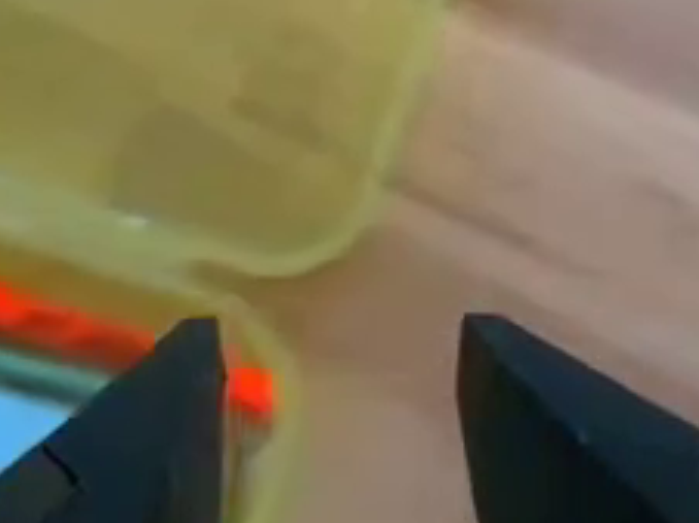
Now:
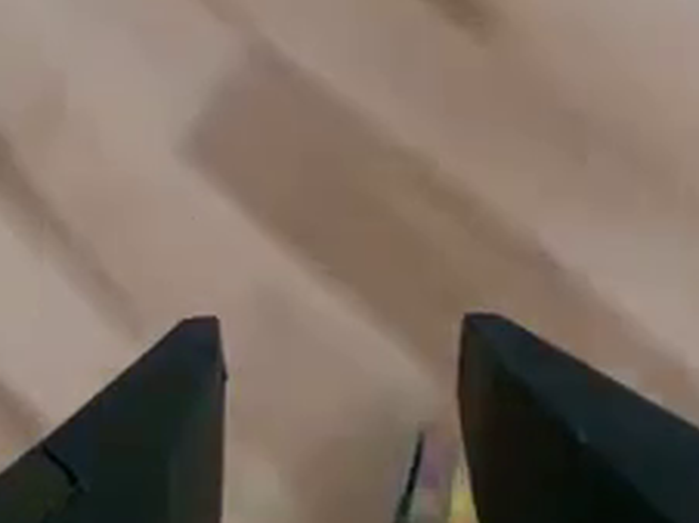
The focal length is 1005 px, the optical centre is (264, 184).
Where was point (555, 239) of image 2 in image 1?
out of view
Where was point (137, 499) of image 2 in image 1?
on the gripper
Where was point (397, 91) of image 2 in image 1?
out of view
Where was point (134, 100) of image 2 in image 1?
out of view
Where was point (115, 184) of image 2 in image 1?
out of view
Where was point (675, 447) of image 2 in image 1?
on the gripper
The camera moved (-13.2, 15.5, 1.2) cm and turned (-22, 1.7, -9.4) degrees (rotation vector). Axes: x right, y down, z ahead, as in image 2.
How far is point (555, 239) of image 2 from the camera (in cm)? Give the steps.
Same point in image 1: out of view, so can't triangulate
Depth ~ 26.4 cm
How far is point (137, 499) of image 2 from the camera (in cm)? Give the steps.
Same point in image 1: it moves with the camera, so can't triangulate
Depth ~ 6.5 cm
